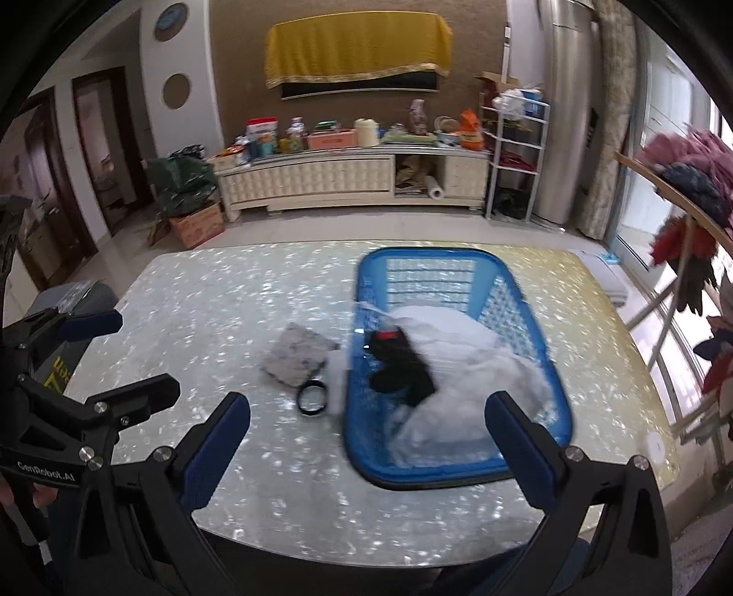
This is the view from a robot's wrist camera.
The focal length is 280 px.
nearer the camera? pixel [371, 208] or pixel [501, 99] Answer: pixel [501, 99]
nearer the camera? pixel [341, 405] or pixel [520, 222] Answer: pixel [341, 405]
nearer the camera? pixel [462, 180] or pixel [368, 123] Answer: pixel [368, 123]
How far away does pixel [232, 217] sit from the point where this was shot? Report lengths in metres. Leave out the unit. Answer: 1.62
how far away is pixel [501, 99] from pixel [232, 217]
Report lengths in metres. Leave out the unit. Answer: 1.79
